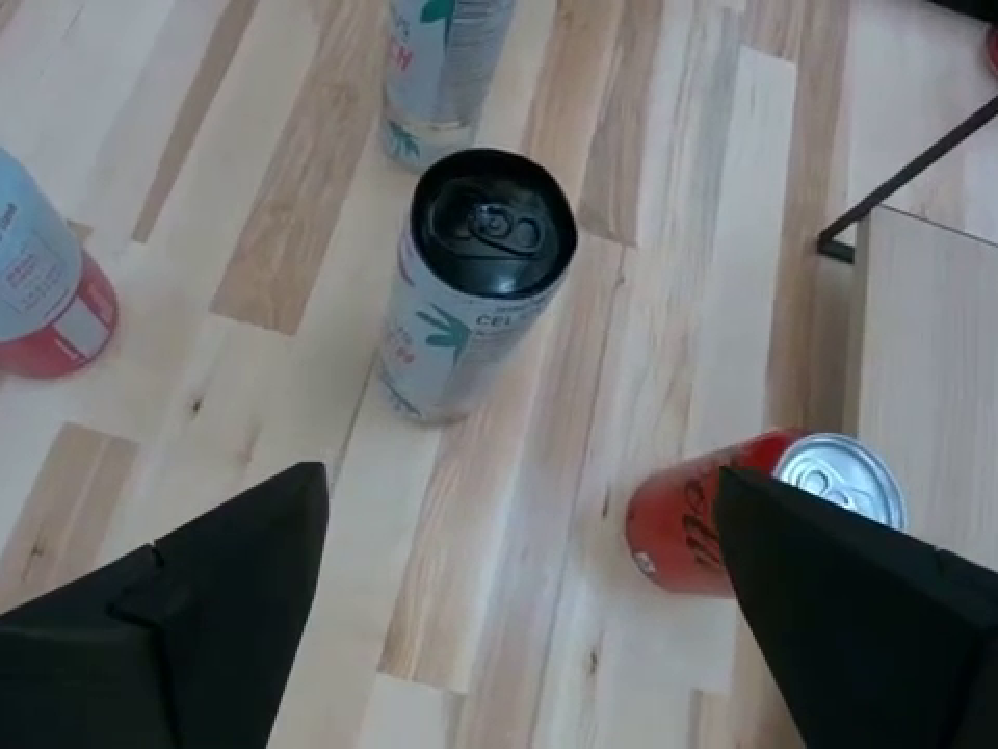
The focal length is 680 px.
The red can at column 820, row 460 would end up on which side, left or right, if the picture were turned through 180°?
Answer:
Left
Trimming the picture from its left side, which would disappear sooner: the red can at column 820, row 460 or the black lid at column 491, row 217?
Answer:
The black lid
